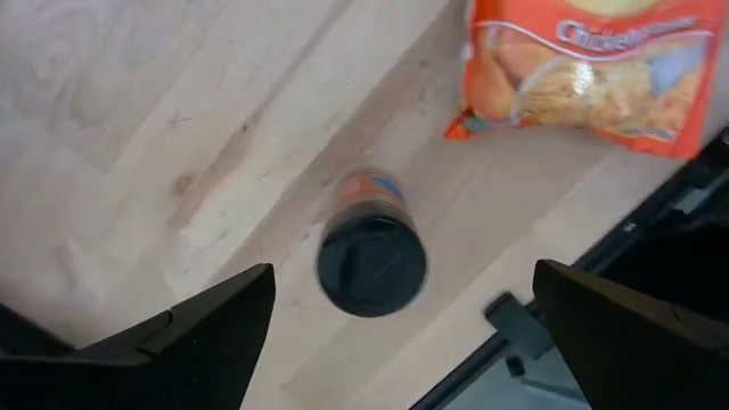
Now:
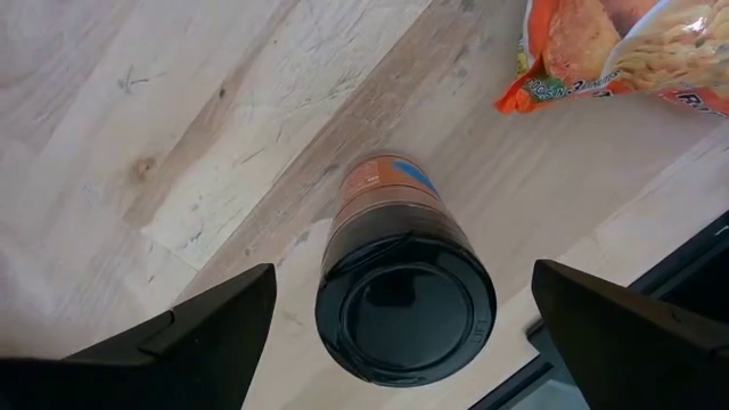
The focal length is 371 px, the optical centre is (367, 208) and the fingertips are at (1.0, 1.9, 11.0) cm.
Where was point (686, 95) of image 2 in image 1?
[578, 126]
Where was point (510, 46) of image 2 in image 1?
[455, 93]
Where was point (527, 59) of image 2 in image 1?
[463, 104]
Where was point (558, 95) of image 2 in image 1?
[484, 128]
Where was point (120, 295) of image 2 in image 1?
[159, 286]
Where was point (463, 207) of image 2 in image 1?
[428, 212]
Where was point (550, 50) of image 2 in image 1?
[473, 99]
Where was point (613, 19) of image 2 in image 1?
[509, 80]
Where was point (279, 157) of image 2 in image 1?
[287, 175]
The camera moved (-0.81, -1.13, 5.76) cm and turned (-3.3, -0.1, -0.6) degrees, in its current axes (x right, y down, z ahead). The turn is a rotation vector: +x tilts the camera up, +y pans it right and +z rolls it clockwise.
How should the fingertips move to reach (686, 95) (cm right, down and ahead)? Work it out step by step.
In image 1: (578, 126)
Lens distortion: small
With the camera's turn undone = (578, 126) rotated by (3.3, 0.1, 0.6) degrees = (583, 105)
Disparity in x = 583 - 686 = -103 px
Pixels from centre = 583 - 367 = 216 px
Depth = (focal length * move right - pixels from centre * move ahead) / disparity = (371 * (-0.81) - 216 * 5.76) / (-103) = (-300.51 - 1244.16) / (-103) = -1544.67 / (-103) = 15.0 cm
Right of the camera ~ 13.1 cm
Down from the camera ~ -4.7 cm
From the fingertips = (right, down, depth) - fingertips = (13.1, -4.7, 15.0) - (1.0, 1.9, 11.0) = (12.1, -6.6, 4.0) cm
Between the fingers? no
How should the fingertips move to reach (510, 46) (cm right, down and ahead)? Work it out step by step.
In image 1: (455, 93)
Lens distortion: small
With the camera's turn undone = (455, 93) rotated by (3.3, 0.1, 0.6) degrees = (459, 70)
Disparity in x = 459 - 510 = -51 px
Pixels from centre = 459 - 367 = 92 px
Depth = (focal length * move right - pixels from centre * move ahead) / disparity = (371 * (-0.81) - 92 * 5.76) / (-51) = (-300.51 - 529.92) / (-51) = -830.43 / (-51) = 16.3 cm
Right of the camera = (x - centre x) * depth / focal length = (510 - 367) * 16.3 / 371 = 6.3 cm
Down from the camera = (y - centre y) * depth / focal length = (46 - 208) * 16.3 / 371 = -7.1 cm
From the fingertips = (right, down, depth) - fingertips = (6.3, -7.1, 16.3) - (1.0, 1.9, 11.0) = (5.3, -9.0, 5.3) cm
Between the fingers? no
